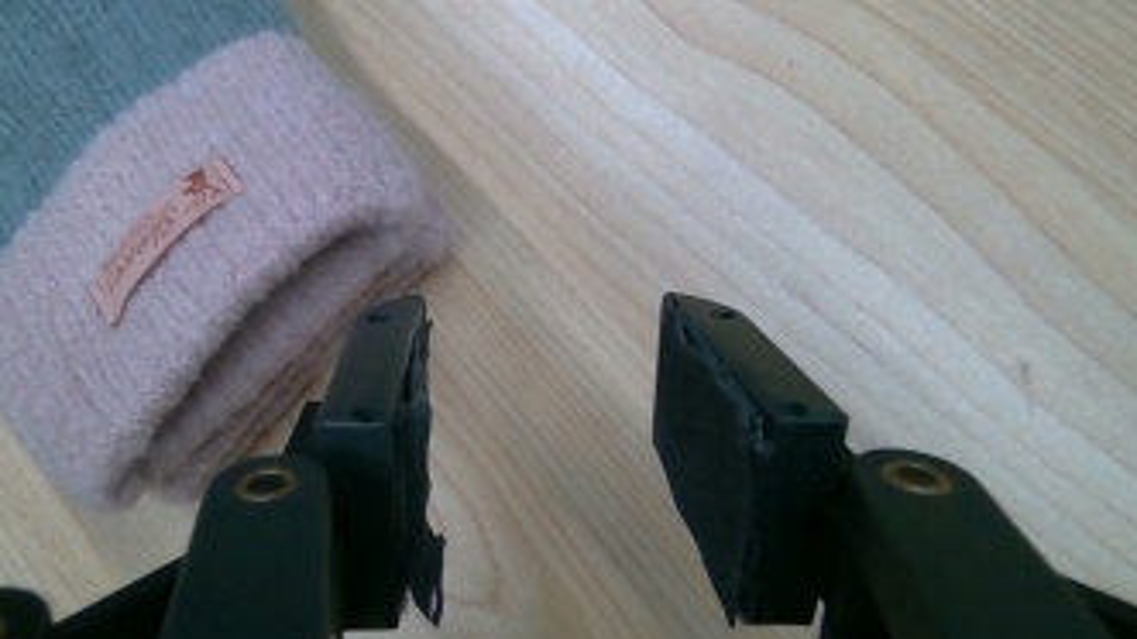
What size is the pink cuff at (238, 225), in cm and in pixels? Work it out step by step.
Real size: about 7.8 cm
Endpoints: (26, 439), (361, 103)
Size in the image = sqrt((361 - 26)^2 + (439 - 103)^2) = 474 px
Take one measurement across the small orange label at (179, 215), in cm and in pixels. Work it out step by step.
Real size: about 3.1 cm
Endpoints: (96, 305), (228, 165)
Size in the image = sqrt((228 - 96)^2 + (305 - 165)^2) = 192 px
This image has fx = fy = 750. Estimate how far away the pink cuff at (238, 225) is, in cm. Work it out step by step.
Depth = focal length * real size / size in the image = 750 * 7.8 / 474 = 12.3 cm
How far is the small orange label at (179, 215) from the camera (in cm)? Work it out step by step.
Depth = focal length * real size / size in the image = 750 * 3.1 / 192 = 12.1 cm
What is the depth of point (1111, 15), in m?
0.157
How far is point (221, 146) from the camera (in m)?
0.126
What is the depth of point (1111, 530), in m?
0.136
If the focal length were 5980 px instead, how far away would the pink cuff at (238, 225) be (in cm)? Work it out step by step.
Depth = focal length * real size / size in the image = 5980 * 7.8 / 474 = 98.4 cm
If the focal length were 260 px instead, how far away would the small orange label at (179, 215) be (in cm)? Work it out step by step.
Depth = focal length * real size / size in the image = 260 * 3.1 / 192 = 4.2 cm
